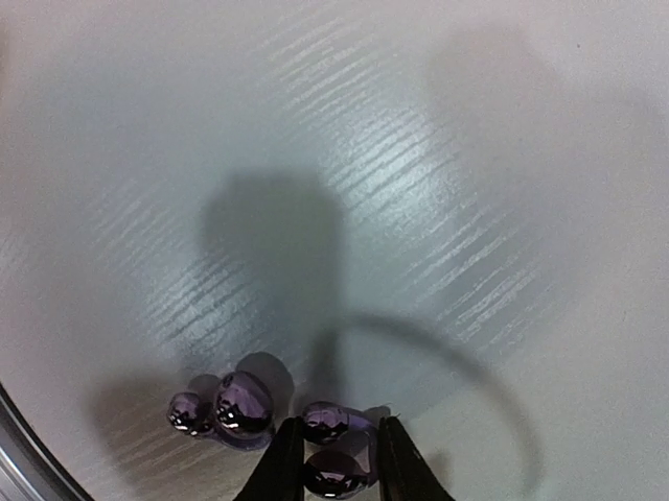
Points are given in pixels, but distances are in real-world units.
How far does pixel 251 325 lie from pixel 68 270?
0.209ft

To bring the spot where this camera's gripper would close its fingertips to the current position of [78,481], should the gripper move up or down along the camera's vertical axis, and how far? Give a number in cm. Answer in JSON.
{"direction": "down", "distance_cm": 4.5}

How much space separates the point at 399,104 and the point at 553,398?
0.105m

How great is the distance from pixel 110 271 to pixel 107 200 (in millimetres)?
21

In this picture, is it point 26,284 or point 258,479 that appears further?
point 26,284

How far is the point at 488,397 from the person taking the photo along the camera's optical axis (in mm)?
97

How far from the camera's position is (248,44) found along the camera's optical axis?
0.086m

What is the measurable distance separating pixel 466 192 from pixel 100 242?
0.106 metres

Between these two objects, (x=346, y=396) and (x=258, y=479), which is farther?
(x=346, y=396)

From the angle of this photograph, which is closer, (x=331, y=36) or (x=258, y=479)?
(x=258, y=479)

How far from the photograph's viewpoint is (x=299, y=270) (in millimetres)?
92

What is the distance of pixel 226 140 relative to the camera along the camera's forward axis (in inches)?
3.49

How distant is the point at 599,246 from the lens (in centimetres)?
9.3

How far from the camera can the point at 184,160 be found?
0.089 m

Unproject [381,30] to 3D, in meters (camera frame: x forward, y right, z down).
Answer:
(0.086, 0.012, -0.061)

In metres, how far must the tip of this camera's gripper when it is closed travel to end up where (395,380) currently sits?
0.022

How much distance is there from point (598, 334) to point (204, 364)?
12.7 centimetres

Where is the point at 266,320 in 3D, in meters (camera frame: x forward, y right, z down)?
(0.093, -0.019, 0.019)

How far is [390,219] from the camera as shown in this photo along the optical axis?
0.299ft

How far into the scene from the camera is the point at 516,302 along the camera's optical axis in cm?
9.4

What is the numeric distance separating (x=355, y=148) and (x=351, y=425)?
2.97 inches

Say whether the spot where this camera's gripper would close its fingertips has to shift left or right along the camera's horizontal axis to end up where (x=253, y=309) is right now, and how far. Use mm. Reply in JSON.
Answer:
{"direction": "left", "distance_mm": 23}

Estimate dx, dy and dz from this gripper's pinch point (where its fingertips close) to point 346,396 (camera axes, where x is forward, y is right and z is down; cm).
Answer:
(0.3, 0.2, -1.1)

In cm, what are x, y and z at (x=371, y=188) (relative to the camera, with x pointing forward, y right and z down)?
(9.0, 0.9, -1.6)

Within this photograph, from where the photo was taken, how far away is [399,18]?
8.6 centimetres
